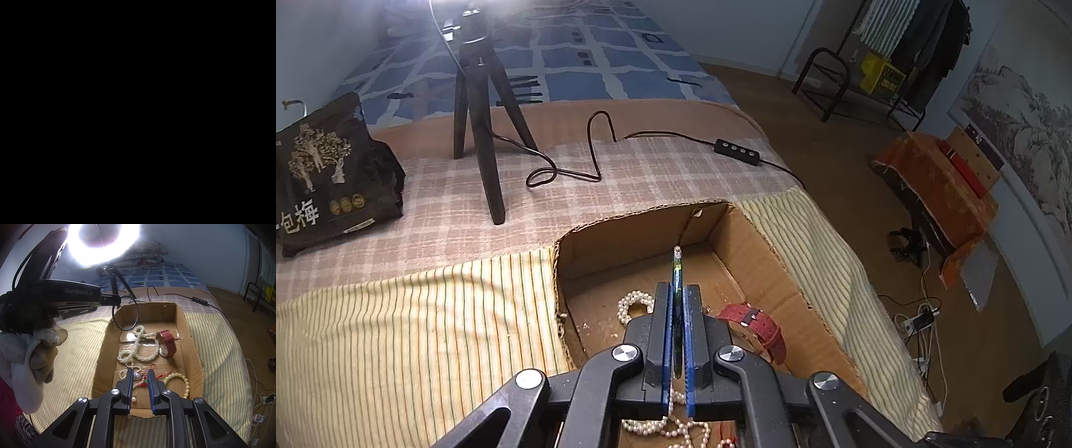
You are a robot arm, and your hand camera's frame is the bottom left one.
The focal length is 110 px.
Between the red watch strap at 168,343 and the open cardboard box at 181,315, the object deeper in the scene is the open cardboard box.
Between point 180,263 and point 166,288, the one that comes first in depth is point 166,288.
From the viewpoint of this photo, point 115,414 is 6.2 cm away.
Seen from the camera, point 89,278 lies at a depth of 87.5 cm.
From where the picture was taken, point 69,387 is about 22.0 cm away.
